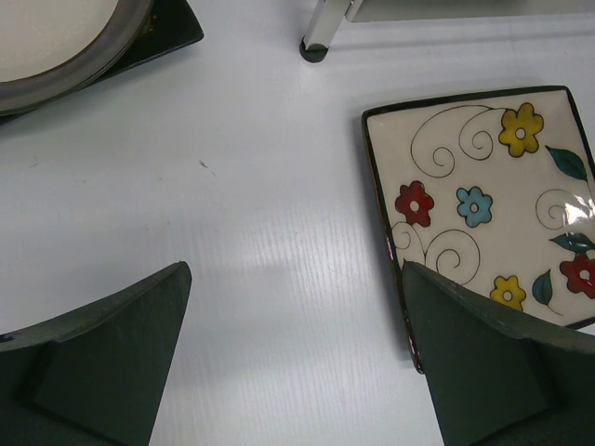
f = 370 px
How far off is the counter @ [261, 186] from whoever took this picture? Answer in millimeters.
283 millimeters
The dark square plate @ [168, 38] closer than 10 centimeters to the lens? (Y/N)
N
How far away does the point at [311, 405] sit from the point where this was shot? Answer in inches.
10.8 inches
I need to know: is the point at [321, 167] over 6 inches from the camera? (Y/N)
Y
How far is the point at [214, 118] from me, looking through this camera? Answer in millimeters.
280 millimeters
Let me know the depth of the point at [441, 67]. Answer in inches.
12.8 inches
